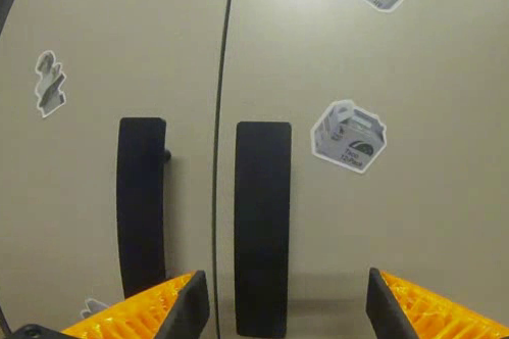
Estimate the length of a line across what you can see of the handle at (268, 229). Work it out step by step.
True span ≈ 3.0 cm
Edge pixels: (234, 229), (288, 230)
Apparent span = √((288 − 234)² + (230 − 229)²) = 54 px
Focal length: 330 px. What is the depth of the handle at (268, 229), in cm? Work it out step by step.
Depth = focal length × true span ÷ apparent span = 330 × 3.0 ÷ 54 = 18.3 cm
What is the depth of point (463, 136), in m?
0.206
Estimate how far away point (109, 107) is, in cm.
21.6
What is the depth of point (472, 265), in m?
0.194
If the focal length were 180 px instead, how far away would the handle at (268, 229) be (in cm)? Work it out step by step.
Depth = focal length × true span ÷ apparent span = 180 × 3.0 ÷ 54 = 10.0 cm
